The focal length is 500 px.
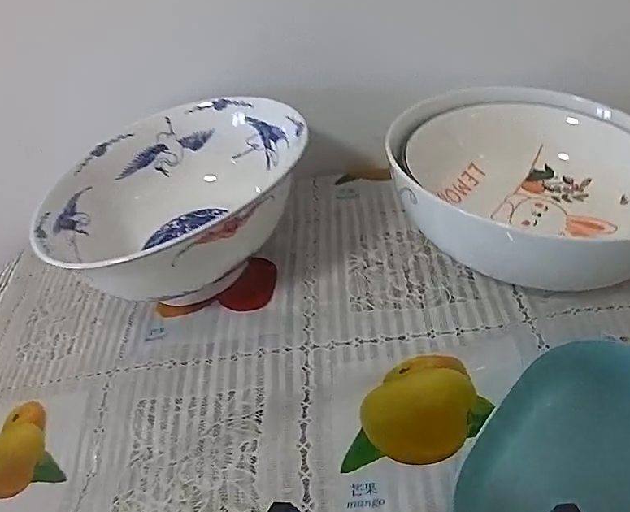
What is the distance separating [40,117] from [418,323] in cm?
35.3

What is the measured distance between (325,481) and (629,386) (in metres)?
0.153

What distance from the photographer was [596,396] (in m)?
0.204

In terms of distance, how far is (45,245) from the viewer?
0.268 m

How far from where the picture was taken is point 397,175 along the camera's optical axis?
0.881 feet

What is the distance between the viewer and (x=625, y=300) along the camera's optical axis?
25.6 cm

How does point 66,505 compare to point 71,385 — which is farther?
point 71,385

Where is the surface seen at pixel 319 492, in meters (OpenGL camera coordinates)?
(-0.001, -0.103, -0.202)

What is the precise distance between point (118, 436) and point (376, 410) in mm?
143

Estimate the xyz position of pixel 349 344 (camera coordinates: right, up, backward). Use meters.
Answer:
(0.019, -0.047, -0.267)

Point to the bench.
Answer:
(206, 423)

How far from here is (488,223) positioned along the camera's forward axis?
225mm

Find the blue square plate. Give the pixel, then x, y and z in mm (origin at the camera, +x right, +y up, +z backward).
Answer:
[612,472], at (132, -93, -179)

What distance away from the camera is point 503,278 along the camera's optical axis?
0.259m

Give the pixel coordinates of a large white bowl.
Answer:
(547,228)

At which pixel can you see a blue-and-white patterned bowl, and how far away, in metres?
[165, 204], 0.366 metres

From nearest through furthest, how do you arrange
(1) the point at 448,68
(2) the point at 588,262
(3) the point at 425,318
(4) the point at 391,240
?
(2) the point at 588,262, (3) the point at 425,318, (4) the point at 391,240, (1) the point at 448,68

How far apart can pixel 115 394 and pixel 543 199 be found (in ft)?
0.991

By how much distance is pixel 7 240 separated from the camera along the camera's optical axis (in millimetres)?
436

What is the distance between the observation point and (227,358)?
0.275 metres

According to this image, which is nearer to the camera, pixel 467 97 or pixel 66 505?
pixel 66 505
